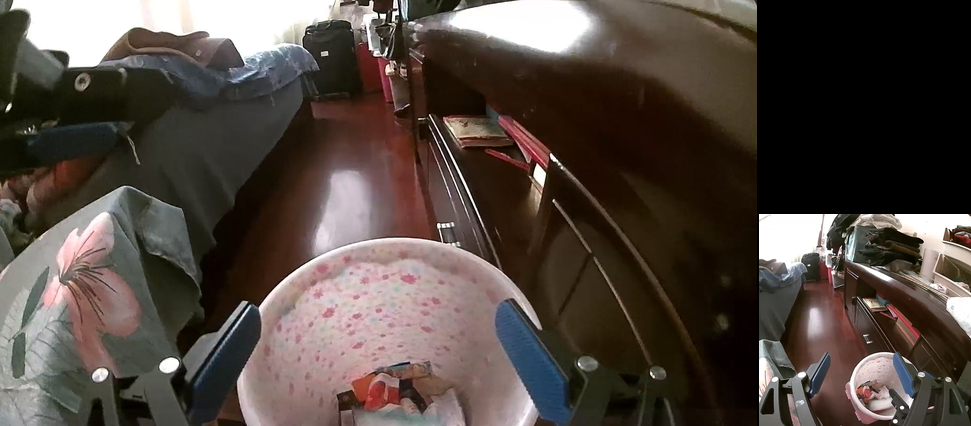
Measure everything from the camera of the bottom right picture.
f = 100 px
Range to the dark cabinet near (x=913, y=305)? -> 287 mm
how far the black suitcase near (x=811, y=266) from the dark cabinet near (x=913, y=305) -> 2485 mm
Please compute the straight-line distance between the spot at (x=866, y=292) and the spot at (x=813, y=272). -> 1985 mm
